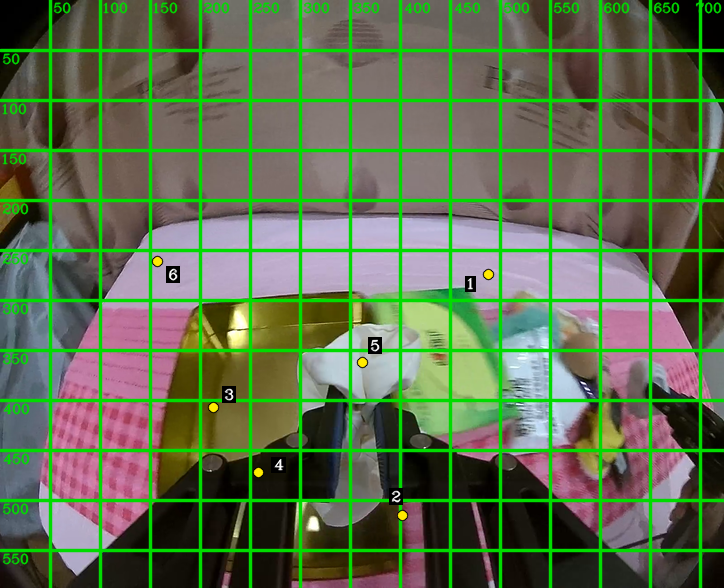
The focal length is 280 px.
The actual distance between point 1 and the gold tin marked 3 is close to 14.5 inches.
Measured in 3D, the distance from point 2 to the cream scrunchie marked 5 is 6.1 inches.
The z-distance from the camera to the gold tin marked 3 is 8.8 inches.
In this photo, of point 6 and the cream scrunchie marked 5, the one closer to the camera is the cream scrunchie marked 5.
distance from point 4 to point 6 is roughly 17.6 inches
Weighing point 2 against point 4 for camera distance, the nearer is point 4.
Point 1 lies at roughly 13.9 inches from the camera.
